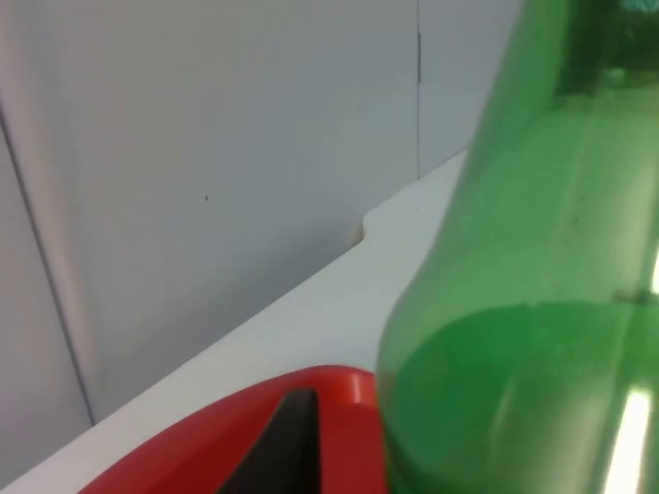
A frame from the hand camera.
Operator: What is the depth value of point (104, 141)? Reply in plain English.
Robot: Roughly 32.9 centimetres.
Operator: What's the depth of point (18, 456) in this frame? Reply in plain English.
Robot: Depth: 32.0 centimetres.
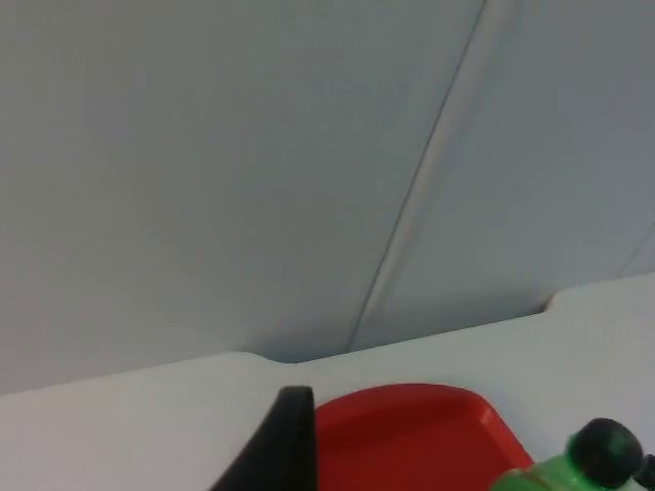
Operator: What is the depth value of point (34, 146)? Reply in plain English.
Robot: Roughly 36.5 centimetres.
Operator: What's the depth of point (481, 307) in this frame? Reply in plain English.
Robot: Depth: 73.7 centimetres.
